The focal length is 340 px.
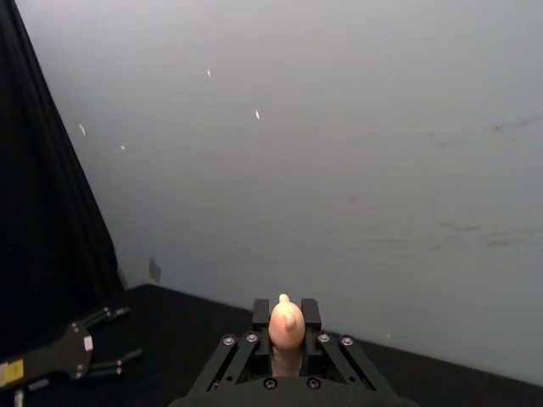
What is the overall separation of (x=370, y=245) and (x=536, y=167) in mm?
202

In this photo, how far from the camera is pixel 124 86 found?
2.276 ft

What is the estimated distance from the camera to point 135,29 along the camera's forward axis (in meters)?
0.61

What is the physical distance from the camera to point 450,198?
0.37 metres

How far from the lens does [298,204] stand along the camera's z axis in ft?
1.66

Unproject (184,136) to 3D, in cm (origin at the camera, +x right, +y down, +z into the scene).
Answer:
(-15.9, -12.5, 62.2)

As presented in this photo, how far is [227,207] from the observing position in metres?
0.61

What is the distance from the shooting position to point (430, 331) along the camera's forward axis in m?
0.43

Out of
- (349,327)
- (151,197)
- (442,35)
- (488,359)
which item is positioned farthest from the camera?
(151,197)

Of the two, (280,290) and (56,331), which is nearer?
(280,290)

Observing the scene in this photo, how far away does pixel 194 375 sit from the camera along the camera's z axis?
510 mm

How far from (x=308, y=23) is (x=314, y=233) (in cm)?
28.4

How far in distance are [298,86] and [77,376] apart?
434 mm

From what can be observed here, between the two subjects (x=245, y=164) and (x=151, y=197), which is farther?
(x=151, y=197)

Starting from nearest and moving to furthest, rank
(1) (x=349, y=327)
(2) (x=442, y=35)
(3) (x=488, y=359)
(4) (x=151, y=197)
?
(2) (x=442, y=35)
(3) (x=488, y=359)
(1) (x=349, y=327)
(4) (x=151, y=197)

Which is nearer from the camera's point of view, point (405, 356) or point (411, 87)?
point (411, 87)

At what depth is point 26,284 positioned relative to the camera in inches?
34.58

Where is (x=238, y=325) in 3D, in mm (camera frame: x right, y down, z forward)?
(-57, 223, 612)

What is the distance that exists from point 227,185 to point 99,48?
1.425 feet

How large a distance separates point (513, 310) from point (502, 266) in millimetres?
53

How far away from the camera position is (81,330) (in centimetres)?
42.1

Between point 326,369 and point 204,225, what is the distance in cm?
56.3

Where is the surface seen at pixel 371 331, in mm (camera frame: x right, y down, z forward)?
(151, 191, 494)
